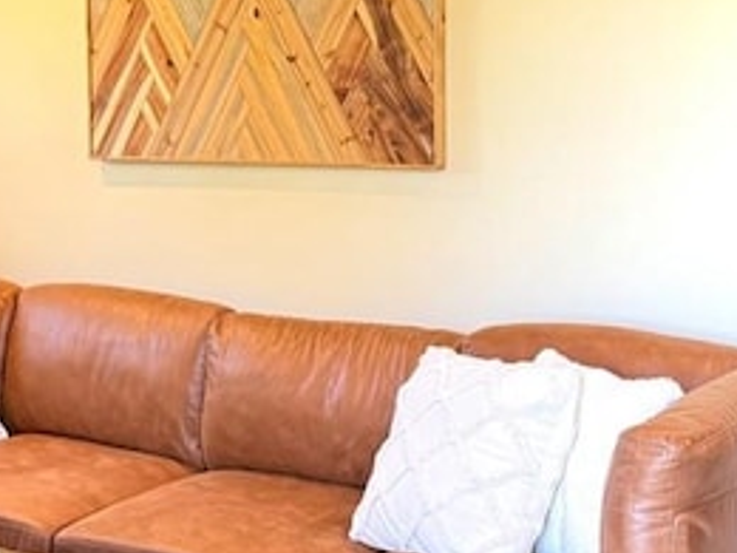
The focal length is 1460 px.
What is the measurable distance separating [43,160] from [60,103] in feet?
0.64

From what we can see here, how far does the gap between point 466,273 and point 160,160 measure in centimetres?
103

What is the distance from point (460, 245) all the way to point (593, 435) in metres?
0.94

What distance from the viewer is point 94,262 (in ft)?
14.7

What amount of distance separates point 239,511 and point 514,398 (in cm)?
73

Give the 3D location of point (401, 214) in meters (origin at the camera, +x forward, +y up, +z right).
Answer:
(3.90, 0.17, 0.08)

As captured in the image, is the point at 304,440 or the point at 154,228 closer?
the point at 304,440

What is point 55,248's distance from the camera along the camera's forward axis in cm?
456

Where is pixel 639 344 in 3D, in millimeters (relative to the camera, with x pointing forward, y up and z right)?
(3343, -151, 598)

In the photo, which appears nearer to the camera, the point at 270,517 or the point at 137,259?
the point at 270,517

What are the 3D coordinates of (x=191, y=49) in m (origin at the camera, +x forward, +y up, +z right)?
(4.14, 0.65, -0.51)

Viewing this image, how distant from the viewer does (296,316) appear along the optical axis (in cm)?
409

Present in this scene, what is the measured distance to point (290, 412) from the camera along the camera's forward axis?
144 inches

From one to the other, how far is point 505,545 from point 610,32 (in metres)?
1.33

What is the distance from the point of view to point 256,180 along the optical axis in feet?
13.5

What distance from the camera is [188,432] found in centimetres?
384

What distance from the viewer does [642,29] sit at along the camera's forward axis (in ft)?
11.5

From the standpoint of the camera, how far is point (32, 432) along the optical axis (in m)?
4.08

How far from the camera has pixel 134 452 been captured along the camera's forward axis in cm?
390

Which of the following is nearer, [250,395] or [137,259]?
[250,395]

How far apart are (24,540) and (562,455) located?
124cm
